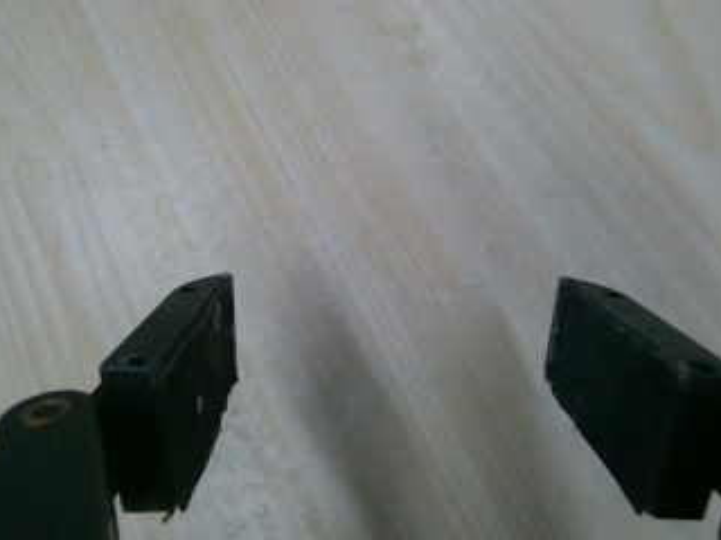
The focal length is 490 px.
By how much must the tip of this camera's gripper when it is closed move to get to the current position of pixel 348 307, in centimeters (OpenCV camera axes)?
(-0.8, 0.3, 1.5)

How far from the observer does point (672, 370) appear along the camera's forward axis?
0.216 ft

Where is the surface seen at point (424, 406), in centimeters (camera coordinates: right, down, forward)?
(1.6, 3.4, 12.3)

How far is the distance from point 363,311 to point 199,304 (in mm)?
54

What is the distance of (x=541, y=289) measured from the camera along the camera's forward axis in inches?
4.91

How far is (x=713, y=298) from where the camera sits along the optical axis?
0.399 feet

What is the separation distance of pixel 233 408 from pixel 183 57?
10.3 centimetres

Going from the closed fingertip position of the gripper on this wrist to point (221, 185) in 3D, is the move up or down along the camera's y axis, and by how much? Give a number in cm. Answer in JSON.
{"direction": "up", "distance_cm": 3.0}

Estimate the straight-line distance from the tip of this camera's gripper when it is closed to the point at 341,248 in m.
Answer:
0.024

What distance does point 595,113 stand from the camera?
0.131 m

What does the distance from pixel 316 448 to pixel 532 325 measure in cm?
6.2

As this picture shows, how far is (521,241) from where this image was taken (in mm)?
127

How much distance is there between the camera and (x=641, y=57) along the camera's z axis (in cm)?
13.3

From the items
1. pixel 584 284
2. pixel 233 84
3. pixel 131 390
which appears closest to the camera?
pixel 131 390

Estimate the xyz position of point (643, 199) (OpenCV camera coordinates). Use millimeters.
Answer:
(72, -18, 127)

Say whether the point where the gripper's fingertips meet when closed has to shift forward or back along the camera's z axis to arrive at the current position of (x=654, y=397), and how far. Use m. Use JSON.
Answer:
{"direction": "back", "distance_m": 0.044}

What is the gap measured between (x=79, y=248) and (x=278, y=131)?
65 millimetres

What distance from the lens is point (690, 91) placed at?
130 mm

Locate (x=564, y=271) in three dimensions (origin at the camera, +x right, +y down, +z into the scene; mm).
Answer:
(51, 0, 125)

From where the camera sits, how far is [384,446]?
0.122m

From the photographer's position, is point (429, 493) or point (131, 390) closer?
point (131, 390)

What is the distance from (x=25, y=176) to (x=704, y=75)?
191 millimetres

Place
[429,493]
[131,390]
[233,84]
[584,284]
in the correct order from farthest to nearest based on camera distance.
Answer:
1. [233,84]
2. [429,493]
3. [584,284]
4. [131,390]

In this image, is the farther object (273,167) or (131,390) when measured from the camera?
(273,167)

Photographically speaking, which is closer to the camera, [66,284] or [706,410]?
[706,410]

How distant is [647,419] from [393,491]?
0.223ft

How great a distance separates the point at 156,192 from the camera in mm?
137
